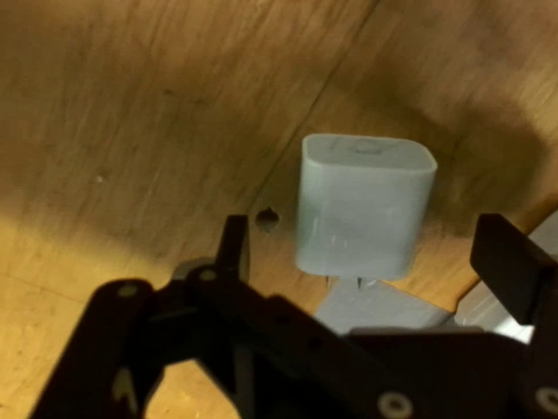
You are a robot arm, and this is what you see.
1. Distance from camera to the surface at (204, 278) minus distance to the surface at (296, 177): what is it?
-5.0 centimetres
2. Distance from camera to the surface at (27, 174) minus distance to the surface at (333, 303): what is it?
-3.0 centimetres
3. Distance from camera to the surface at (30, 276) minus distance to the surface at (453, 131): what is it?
4.1 centimetres
